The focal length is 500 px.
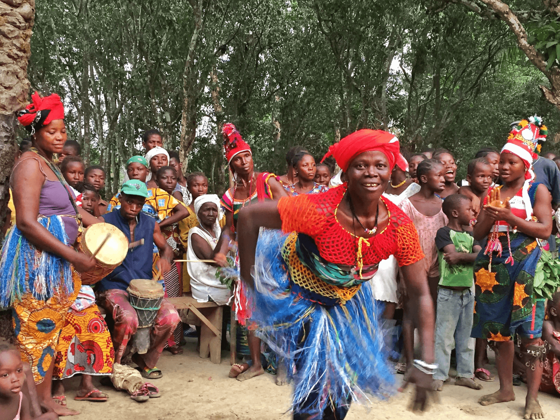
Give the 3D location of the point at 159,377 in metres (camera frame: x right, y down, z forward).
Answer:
(-1.20, 1.66, 4.94)

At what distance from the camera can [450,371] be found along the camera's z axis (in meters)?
5.36

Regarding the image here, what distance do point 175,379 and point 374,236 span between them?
3.25 meters

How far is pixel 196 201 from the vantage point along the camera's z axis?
596 cm

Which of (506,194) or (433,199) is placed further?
(433,199)

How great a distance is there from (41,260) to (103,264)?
1.70 feet

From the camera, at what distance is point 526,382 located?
15.2ft

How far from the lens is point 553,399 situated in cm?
454

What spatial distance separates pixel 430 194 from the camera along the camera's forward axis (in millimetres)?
5379

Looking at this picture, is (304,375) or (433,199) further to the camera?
(433,199)

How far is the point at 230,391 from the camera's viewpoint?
468 cm

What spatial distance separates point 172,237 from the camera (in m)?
6.07

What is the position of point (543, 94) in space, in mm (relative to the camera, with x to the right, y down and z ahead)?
(4037, -1765, 7637)

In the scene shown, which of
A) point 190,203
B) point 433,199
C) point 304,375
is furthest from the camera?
point 190,203

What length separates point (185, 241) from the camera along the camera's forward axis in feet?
20.1

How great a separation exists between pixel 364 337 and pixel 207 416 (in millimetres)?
1942

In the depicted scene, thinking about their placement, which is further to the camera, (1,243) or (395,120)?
(395,120)

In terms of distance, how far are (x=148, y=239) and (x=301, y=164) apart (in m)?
1.87

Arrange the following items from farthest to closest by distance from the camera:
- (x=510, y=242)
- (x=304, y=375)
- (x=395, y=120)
(x=395, y=120) → (x=510, y=242) → (x=304, y=375)

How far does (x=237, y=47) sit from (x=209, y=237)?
11.1 m

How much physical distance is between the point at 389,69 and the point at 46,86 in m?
10.9

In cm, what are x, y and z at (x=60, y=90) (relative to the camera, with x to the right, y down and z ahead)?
(-815, -443, 1850)

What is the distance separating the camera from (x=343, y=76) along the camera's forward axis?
14859mm
